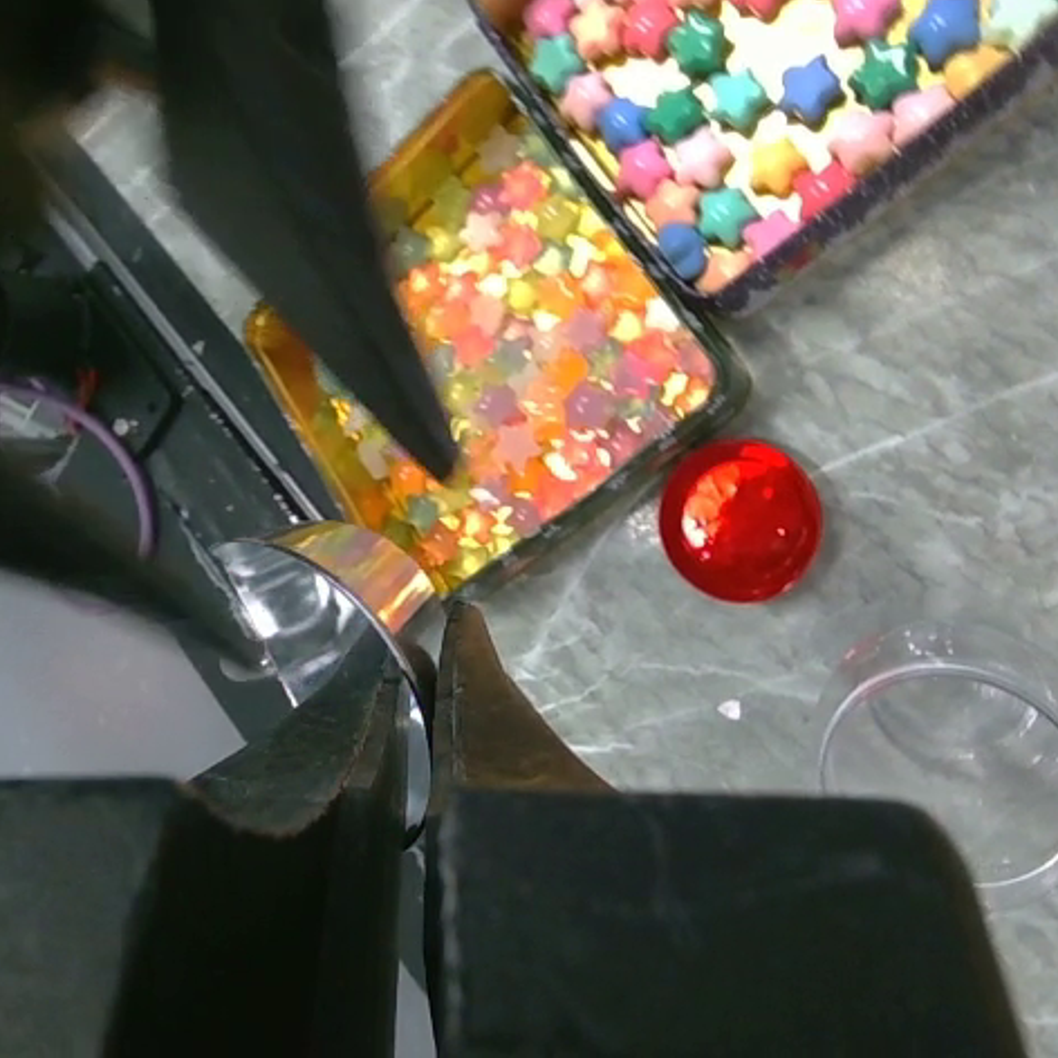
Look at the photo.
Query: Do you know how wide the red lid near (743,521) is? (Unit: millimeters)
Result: 64 millimeters
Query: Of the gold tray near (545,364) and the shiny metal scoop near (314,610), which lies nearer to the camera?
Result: the shiny metal scoop
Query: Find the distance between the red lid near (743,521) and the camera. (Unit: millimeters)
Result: 355 millimeters
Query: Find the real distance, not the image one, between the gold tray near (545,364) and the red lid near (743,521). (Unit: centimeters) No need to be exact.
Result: 11 centimeters
